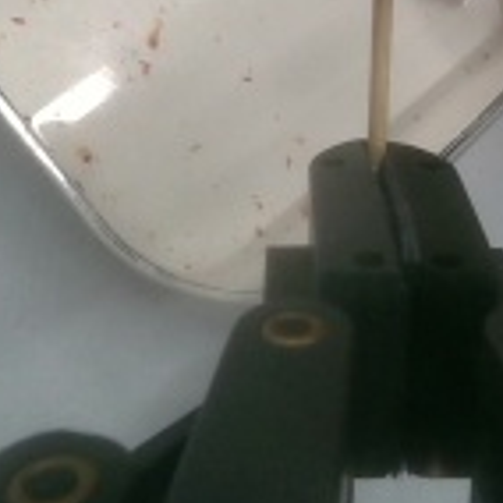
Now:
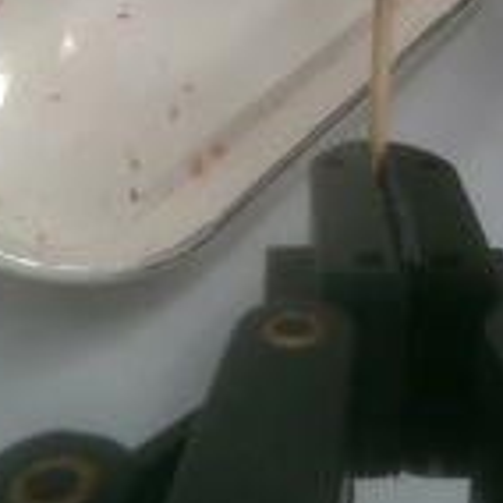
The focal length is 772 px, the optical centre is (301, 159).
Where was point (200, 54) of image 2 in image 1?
[308, 112]
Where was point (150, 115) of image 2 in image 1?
[269, 163]
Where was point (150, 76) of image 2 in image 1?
[269, 130]
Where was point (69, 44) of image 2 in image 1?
[204, 102]
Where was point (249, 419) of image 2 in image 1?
on the gripper
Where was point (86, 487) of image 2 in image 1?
on the gripper
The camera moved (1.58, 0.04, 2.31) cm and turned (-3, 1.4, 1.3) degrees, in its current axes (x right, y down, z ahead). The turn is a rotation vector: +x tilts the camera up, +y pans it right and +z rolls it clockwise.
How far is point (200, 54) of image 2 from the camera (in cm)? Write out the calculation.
Same point in image 1: (308, 112)
Lens distortion: small
With the camera's turn undone = (308, 112) rotated by (3, -1.4, -1.3) degrees = (288, 71)
Shift in x = 288 - 200 = 88 px
Pixels from centre = 288 - 301 = -13 px
Depth = (focal length · move right - pixels from centre · move ahead) / shift = (772 · 1.58 - (-13) · 2.31) / 88 = (1219.76 - (-30.03)) / 88 = 1249.79 / 88 = 14.2 cm
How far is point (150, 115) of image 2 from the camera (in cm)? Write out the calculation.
Same point in image 1: (269, 163)
Lens distortion: small
With the camera's turn undone = (269, 163) rotated by (3, -1.4, -1.3) degrees = (250, 123)
Shift in x = 250 - 150 = 100 px
Pixels from centre = 250 - 301 = -51 px
Depth = (focal length · move right - pixels from centre · move ahead) / shift = (772 · 1.58 - (-51) · 2.31) / 100 = (1219.76 - (-117.81)) / 100 = 1337.57 / 100 = 13.4 cm
